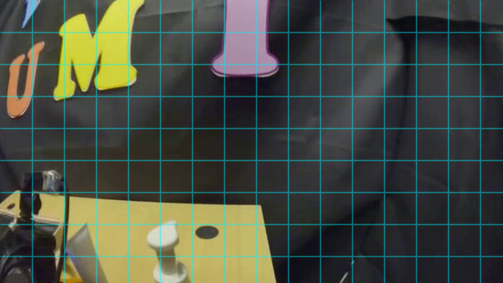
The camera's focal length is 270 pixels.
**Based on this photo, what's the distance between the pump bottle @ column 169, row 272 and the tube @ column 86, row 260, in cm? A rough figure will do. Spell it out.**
twelve centimetres

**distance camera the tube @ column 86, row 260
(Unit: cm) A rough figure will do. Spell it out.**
twenty-nine centimetres

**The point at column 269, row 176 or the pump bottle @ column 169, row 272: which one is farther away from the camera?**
the point at column 269, row 176

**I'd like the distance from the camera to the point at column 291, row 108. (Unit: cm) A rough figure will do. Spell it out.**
seventy-five centimetres

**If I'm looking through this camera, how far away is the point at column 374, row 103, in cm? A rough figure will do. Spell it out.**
seventy-five centimetres

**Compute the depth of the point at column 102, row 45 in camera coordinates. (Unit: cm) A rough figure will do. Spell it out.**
seventy centimetres

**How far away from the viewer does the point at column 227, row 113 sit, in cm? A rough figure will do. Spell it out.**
seventy-five centimetres

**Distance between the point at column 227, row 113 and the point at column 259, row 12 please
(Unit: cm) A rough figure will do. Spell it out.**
thirty-four centimetres

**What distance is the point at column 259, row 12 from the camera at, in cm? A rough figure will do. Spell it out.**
sixty-eight centimetres

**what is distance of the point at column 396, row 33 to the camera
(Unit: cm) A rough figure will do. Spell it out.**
seventy-one centimetres

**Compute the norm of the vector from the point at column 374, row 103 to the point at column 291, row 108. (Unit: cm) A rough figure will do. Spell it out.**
twenty-five centimetres

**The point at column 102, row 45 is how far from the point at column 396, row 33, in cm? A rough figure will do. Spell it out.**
eighty-seven centimetres

